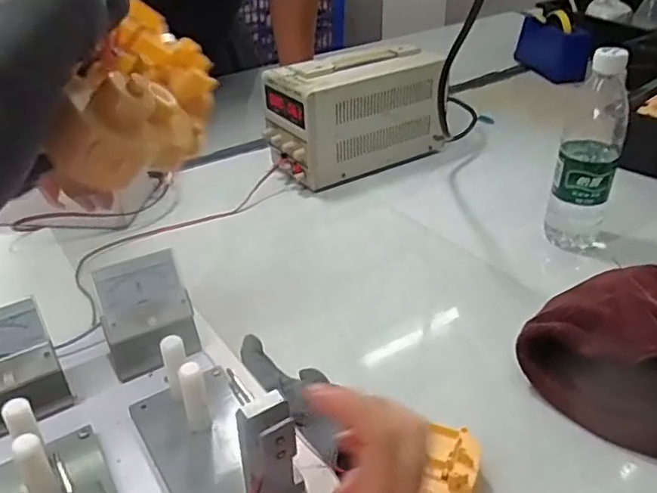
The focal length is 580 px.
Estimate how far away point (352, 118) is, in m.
0.826
